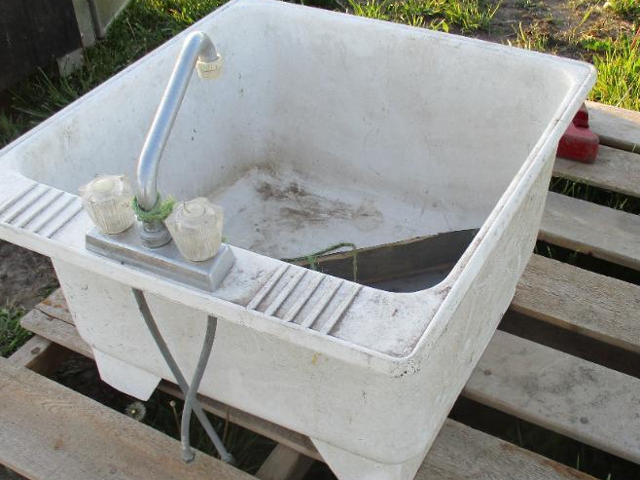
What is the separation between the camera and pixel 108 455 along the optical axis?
119cm

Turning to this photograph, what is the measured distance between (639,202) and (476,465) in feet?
2.75

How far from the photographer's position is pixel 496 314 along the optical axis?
1231 millimetres

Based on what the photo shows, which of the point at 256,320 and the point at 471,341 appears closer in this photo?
the point at 256,320

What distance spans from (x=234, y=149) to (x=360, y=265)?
46cm

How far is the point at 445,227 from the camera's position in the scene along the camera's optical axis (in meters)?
1.51

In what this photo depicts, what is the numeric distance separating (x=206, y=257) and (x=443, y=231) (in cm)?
79

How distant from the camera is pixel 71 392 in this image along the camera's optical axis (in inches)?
50.8

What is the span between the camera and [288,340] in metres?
0.79

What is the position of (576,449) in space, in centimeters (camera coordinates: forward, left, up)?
(132, -43, -35)

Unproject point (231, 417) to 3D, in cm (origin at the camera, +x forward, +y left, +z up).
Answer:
(122, 13, -27)

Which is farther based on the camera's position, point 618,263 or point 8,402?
point 618,263

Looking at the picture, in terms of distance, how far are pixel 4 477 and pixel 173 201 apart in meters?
0.74

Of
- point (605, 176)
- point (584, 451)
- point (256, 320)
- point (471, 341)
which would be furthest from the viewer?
point (605, 176)

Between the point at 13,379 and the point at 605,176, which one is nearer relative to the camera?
the point at 13,379

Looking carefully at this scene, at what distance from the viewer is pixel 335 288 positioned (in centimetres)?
82

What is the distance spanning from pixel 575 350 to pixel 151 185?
961mm

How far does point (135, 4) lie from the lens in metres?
2.43

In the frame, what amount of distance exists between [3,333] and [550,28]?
168 centimetres

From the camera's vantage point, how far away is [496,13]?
7.89 ft

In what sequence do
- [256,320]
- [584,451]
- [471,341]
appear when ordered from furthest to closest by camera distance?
[584,451] → [471,341] → [256,320]

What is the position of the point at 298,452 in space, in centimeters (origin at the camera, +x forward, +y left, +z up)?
(120, 3, -32)

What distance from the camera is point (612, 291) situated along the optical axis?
1.42 metres
